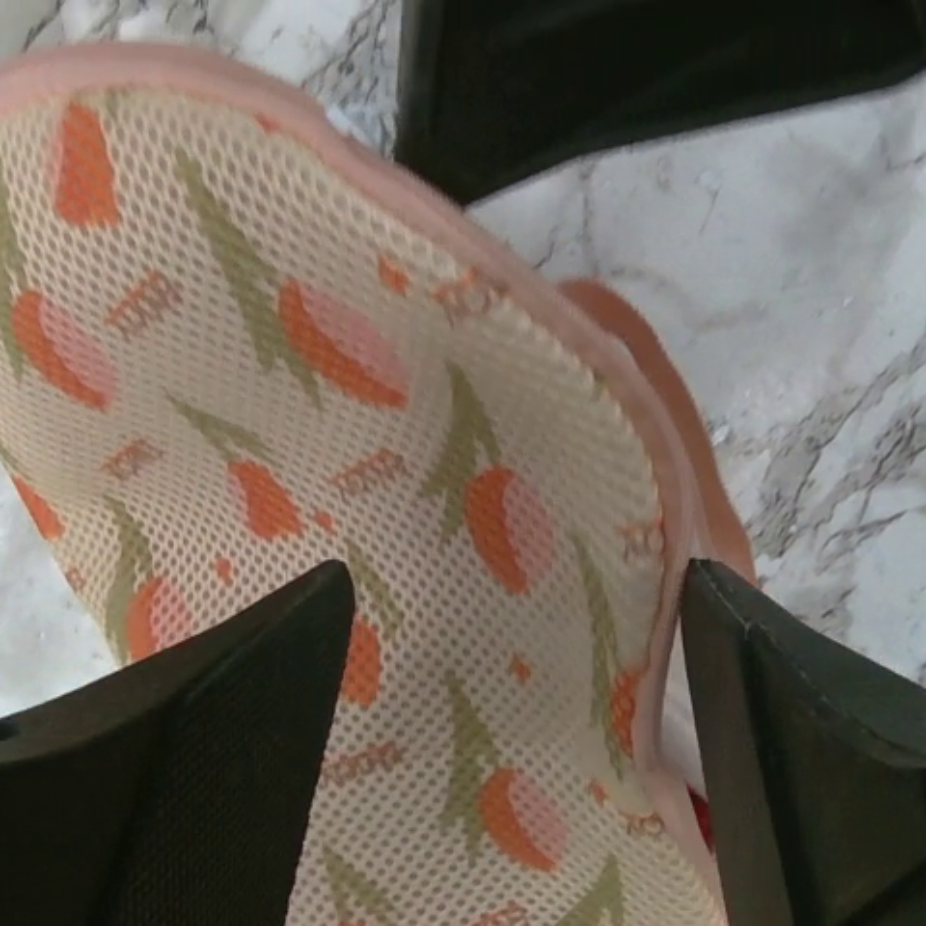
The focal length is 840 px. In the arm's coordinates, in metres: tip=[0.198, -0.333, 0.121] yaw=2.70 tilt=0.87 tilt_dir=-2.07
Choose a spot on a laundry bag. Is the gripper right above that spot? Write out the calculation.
Laundry bag: at (271, 386)
Going straight down, the gripper lands at: (512, 567)
Gap right in the picture: about -0.045 m
Gap up in the picture: about 0.034 m
Picture right, in the arm's axes = (cos(yaw), sin(yaw)) = (cos(2.70), sin(2.70)) = (-0.904, 0.427)
Picture up, in the arm's axes = (-sin(yaw), cos(yaw)) = (-0.427, -0.904)
Move = gap right * picture right + gap up * picture up = -0.045 * (-0.904, 0.427) + 0.034 * (-0.427, -0.904) = (0.026, -0.050) m
Goal = tip + move = (0.198, -0.333) + (0.026, -0.050) = (0.224, -0.383) m
Distance to move = sqrt(0.026^2 + (-0.050)^2) = 0.056 m
Lined up (within 0.02 m)? 0.056 >= 0.02, so no
